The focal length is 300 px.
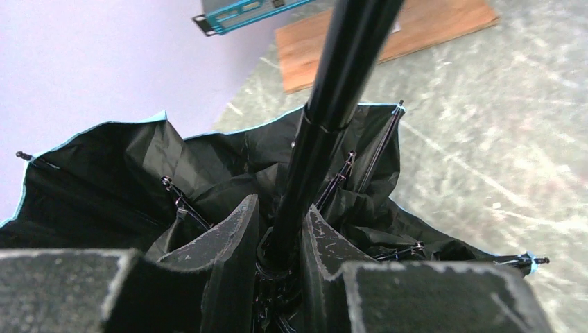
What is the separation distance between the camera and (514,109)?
0.487m

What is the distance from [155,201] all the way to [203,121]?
0.470 metres

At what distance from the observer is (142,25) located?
504 mm

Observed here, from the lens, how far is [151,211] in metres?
0.239

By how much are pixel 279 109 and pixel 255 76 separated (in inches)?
5.37

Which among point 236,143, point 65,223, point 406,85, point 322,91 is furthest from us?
point 406,85

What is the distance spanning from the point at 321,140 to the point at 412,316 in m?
0.051

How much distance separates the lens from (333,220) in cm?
22.2

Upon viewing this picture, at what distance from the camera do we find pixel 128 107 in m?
0.528

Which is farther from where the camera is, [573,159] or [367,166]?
[573,159]

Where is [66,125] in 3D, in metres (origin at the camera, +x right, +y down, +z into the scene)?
(-0.351, -0.066, 0.458)

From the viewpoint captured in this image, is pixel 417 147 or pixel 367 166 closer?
pixel 367 166

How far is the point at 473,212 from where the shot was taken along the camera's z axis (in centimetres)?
43.6

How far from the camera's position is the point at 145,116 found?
1.843ft

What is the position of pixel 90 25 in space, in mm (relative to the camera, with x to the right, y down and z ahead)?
(-303, -214, 442)

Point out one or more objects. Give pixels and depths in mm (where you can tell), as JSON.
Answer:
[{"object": "black shaft", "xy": [333, 104], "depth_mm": 66}, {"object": "board", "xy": [391, 44]}]

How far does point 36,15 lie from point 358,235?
49.1 centimetres

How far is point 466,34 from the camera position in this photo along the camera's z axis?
0.586 metres
